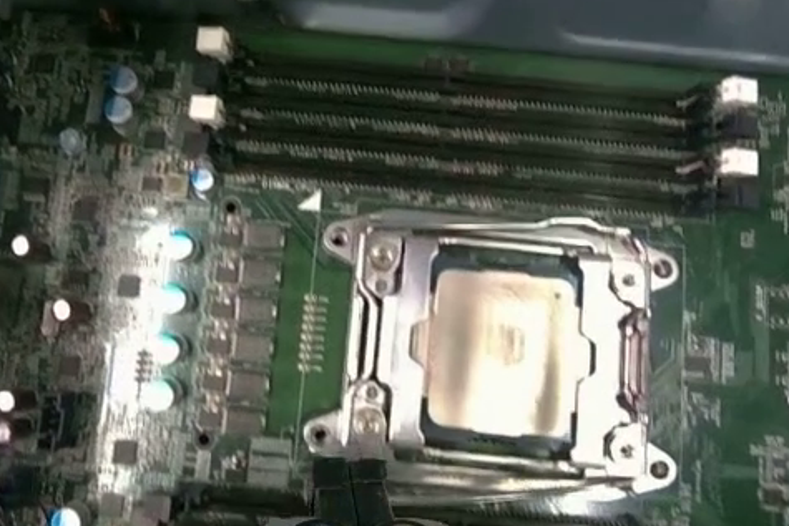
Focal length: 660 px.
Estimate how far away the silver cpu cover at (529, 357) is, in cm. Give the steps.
True size ≈ 8.2 cm
Edges: (348, 350), (646, 363)
Apparent size = sqrt((646 - 348)^2 + (363 - 350)^2) = 298 px
Depth = focal length * true size / apparent size = 660 * 8.2 / 298 = 18.2 cm
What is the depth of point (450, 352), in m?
0.179
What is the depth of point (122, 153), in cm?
19.5
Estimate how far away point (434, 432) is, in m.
0.180
